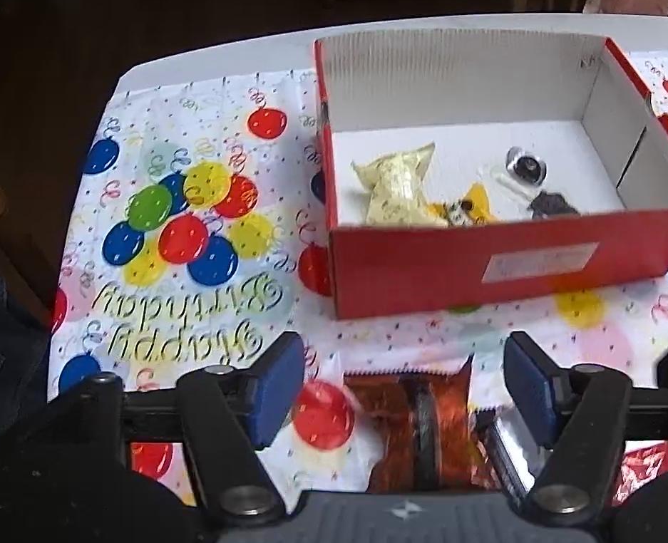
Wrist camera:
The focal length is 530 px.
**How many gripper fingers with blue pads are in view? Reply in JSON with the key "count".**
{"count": 2}

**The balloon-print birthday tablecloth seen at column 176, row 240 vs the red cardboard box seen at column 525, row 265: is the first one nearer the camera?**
no

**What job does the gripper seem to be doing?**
It seems to be picking up small packaged items from the table to put them in the box.

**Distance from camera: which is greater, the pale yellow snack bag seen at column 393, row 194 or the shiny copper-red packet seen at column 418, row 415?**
The pale yellow snack bag is further.

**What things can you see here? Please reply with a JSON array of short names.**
["open box", "tablecloth", "pale yellow packet", "shiny reddish-brown packet", "gripper", "table"]

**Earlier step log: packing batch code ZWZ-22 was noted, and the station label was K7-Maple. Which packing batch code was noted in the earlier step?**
The packing batch code noted was ZWZ-22.

